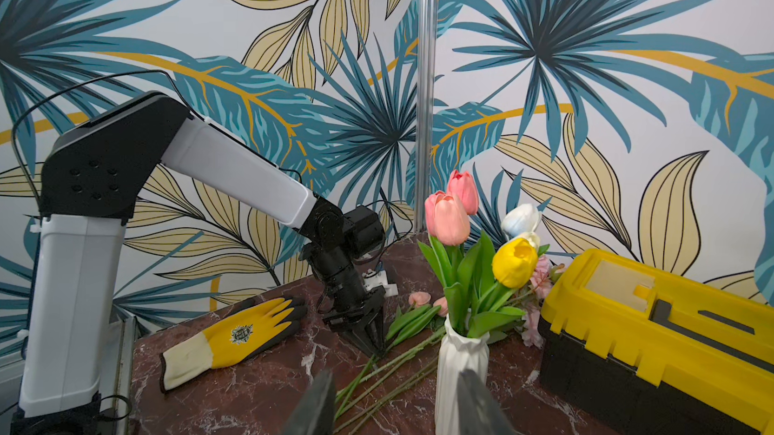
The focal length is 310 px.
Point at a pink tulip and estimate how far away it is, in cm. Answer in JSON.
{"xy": [462, 186], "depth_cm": 30.6}
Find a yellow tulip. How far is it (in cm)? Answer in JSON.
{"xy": [515, 260], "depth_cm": 25.3}
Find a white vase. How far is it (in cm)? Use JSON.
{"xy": [462, 353], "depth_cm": 35.8}
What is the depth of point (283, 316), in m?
0.604
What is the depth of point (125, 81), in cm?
51.5
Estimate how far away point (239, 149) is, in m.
0.361
